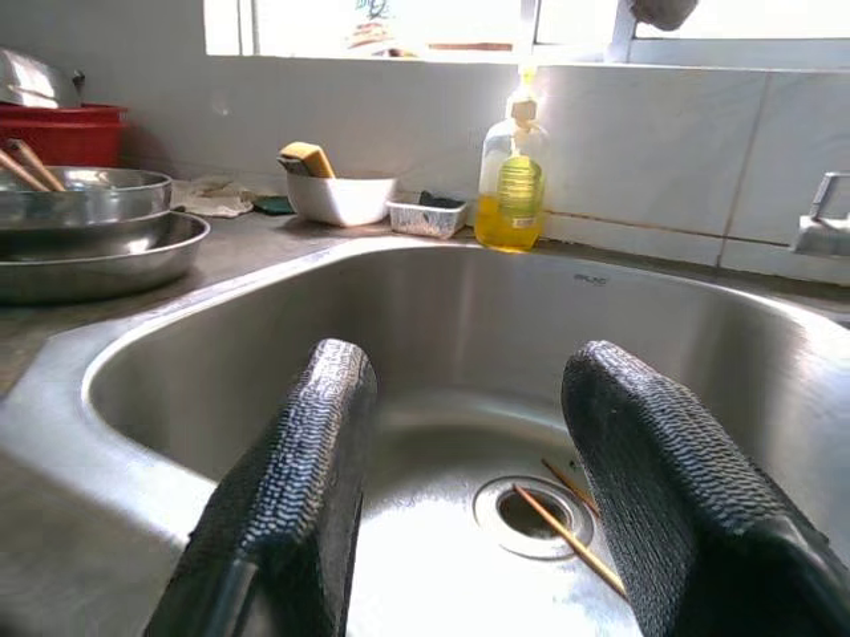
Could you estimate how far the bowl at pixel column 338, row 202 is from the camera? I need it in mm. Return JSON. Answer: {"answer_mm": 575}
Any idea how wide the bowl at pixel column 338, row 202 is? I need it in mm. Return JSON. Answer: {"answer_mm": 52}
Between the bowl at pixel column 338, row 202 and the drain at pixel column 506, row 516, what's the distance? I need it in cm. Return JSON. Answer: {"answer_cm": 35.7}
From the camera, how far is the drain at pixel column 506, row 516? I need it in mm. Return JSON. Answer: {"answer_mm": 475}
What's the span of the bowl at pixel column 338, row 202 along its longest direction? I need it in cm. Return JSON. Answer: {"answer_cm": 10.6}
